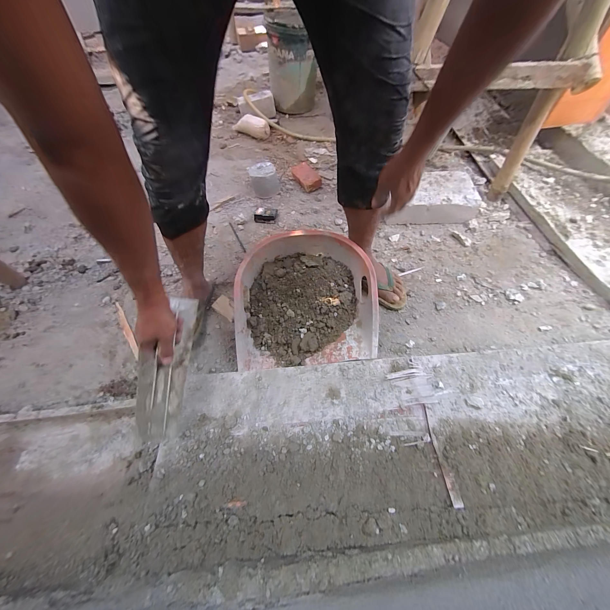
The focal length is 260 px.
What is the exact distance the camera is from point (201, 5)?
0.384 metres

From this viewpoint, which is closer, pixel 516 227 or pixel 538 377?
pixel 538 377

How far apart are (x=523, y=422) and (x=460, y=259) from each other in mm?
551

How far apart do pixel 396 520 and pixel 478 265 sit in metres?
0.816

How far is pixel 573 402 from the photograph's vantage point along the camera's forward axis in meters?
0.577

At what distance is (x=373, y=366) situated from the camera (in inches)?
26.01

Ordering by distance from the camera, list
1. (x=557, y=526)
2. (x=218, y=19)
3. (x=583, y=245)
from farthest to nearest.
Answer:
(x=583, y=245), (x=557, y=526), (x=218, y=19)

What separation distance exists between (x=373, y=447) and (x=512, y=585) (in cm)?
25.8

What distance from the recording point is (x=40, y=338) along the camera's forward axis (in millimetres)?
804

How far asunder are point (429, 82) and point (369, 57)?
17.68 inches

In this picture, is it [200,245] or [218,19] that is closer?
[218,19]

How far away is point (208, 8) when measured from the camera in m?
0.390

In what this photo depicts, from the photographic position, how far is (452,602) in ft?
1.086

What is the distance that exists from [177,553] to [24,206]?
1555 mm

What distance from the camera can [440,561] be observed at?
422 mm

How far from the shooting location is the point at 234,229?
103.9 cm

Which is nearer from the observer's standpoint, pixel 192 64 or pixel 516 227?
pixel 192 64

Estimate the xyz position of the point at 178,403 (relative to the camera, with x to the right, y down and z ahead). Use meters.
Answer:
(-0.274, 0.214, 0.555)

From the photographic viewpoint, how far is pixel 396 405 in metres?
0.602

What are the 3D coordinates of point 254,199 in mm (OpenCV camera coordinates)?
(-222, -461, 1123)

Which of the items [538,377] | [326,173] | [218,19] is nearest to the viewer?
[218,19]

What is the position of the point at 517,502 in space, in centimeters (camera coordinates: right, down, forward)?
(40.4, 37.5, 48.7)

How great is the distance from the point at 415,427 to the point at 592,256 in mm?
895
